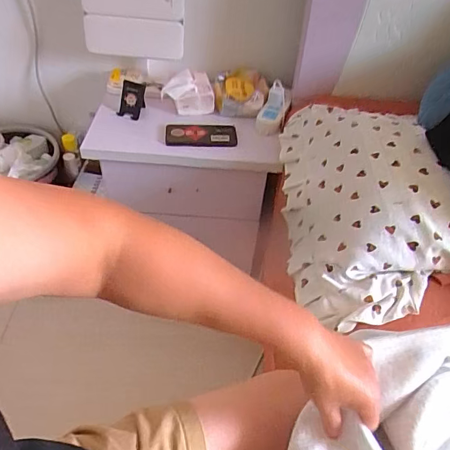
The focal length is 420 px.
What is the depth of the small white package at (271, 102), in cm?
102.2
